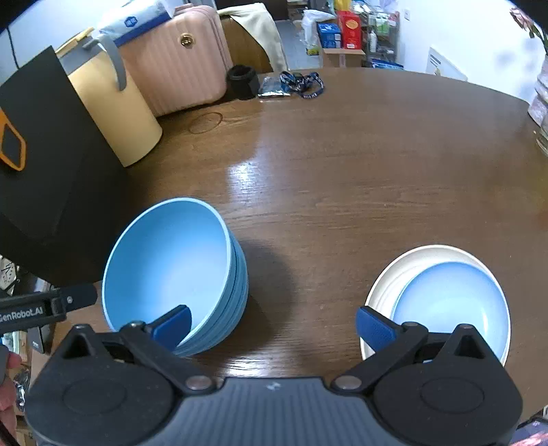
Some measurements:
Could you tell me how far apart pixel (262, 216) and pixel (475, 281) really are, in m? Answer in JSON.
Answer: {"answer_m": 0.287}
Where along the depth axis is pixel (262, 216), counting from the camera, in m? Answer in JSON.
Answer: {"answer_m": 0.349}
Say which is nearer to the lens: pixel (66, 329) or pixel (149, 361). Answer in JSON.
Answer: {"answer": "pixel (149, 361)"}
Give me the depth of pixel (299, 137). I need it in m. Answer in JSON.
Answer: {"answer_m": 0.413}
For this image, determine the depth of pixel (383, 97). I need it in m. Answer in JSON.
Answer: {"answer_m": 0.447}
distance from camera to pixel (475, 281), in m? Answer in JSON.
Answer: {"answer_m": 0.221}
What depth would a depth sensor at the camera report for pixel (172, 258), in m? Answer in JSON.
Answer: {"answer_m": 0.286}
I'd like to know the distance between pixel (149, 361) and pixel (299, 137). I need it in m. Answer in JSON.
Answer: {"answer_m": 0.425}
